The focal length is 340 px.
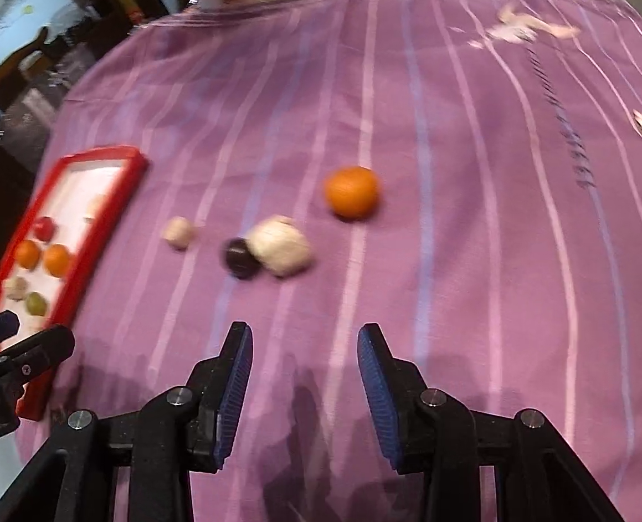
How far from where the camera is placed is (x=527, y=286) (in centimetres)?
16.8

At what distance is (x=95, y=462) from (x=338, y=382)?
0.447 ft

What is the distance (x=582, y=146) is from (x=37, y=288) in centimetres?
54.7

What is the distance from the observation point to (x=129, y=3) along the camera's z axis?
1171 millimetres

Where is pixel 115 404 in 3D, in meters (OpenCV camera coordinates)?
(-0.149, 0.109, 0.202)

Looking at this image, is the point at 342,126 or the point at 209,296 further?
the point at 342,126

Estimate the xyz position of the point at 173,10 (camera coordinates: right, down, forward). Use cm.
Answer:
(-84.0, -145.3, 144.1)

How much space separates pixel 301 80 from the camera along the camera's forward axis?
310mm

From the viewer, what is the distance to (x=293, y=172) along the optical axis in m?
0.253

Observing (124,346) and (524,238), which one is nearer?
(524,238)

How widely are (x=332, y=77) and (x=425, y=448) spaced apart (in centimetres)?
31.3

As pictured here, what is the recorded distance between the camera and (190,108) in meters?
0.346

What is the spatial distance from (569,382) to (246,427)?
0.591ft

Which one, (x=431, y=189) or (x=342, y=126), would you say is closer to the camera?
(x=431, y=189)

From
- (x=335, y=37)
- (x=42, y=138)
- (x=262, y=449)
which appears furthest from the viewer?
(x=42, y=138)

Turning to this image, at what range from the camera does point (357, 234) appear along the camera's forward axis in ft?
0.701

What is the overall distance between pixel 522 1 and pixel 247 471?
0.576 meters

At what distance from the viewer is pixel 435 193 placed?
21.2 centimetres

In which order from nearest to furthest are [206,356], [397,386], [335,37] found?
1. [397,386]
2. [206,356]
3. [335,37]

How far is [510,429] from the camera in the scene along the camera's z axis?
68mm

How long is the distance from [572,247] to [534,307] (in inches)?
1.97

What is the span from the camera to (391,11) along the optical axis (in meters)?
0.346

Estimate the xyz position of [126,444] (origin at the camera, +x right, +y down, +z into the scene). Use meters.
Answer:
(-0.045, 0.044, 0.062)
